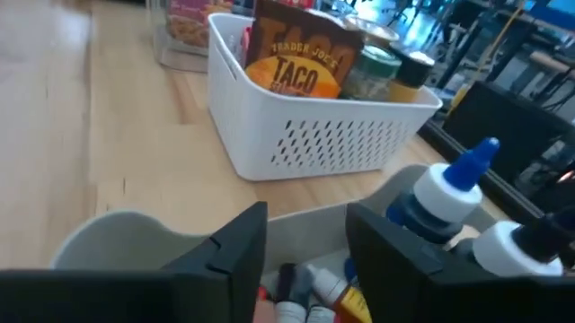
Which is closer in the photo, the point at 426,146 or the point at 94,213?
the point at 94,213

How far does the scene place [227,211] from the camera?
0.694ft

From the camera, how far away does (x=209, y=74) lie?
277 mm

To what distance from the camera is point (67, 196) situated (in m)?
0.183

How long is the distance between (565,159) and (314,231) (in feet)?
8.271

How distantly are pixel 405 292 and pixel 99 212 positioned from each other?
0.185 m

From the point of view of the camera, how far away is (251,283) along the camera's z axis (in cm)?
8.0

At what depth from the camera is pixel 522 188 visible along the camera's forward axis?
6.905 feet

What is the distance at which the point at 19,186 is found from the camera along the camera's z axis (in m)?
0.178

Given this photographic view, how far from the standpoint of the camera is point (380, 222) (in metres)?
0.086

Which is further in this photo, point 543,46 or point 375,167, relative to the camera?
point 543,46

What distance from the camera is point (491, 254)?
0.398 ft

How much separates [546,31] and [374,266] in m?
3.066

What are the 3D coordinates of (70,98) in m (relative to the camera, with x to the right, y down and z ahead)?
(-0.187, -0.057, 0.251)

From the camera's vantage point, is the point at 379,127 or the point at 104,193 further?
the point at 379,127

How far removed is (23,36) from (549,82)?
285.5 centimetres

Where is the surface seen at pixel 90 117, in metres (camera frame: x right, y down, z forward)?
(-0.162, -0.038, 0.241)

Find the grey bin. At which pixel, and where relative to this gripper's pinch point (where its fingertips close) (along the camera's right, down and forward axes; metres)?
[109,235], offset (-0.067, 0.005, -0.016)
